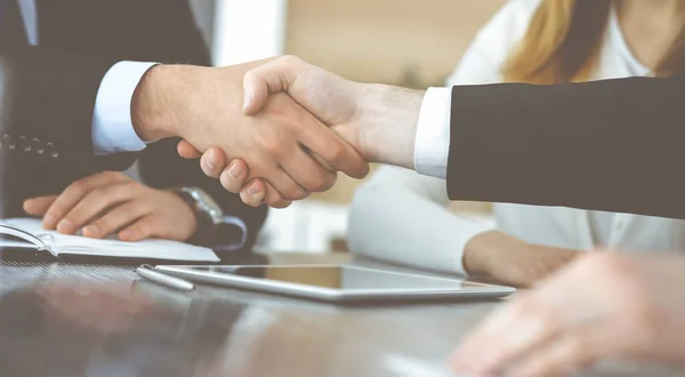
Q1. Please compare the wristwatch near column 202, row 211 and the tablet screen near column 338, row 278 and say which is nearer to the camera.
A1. tablet screen

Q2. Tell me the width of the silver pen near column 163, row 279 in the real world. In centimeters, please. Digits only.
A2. 0.8

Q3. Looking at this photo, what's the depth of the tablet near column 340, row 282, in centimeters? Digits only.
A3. 91.9

